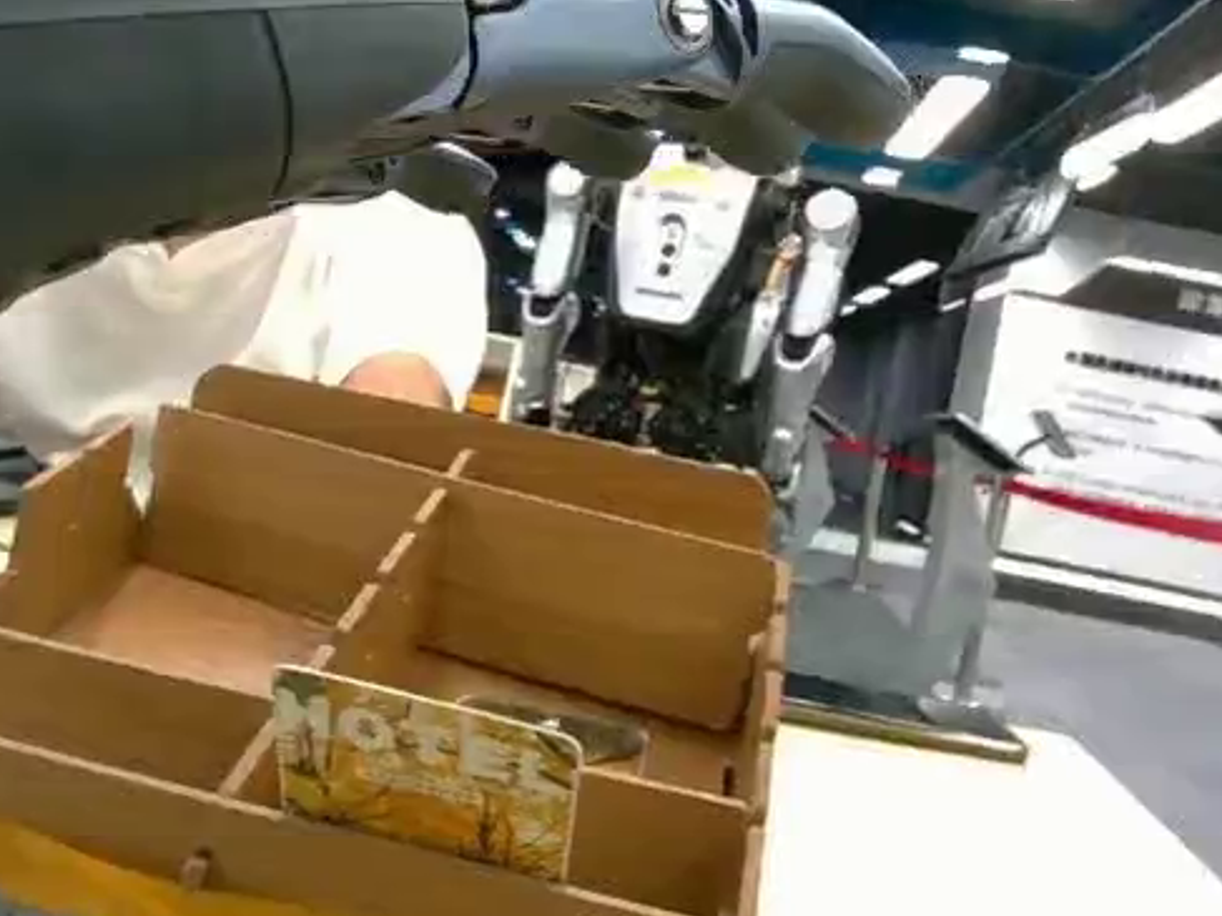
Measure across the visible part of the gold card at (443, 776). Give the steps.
Physical span ~ 4.8 cm
Endpoints: (277, 733), (573, 810)
Span in the image = sqrt((573 - 277)**2 + (810 - 733)**2) = 306 px
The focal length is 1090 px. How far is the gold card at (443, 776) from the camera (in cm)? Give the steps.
Distance = focal length * physical span / span in the image = 1090 * 4.8 / 306 = 17.1 cm
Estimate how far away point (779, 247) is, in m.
2.263
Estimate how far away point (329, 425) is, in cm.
34.3
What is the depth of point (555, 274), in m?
2.397
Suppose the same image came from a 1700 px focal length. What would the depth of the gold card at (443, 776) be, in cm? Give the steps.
Distance = focal length * physical span / span in the image = 1700 * 4.8 / 306 = 26.7 cm
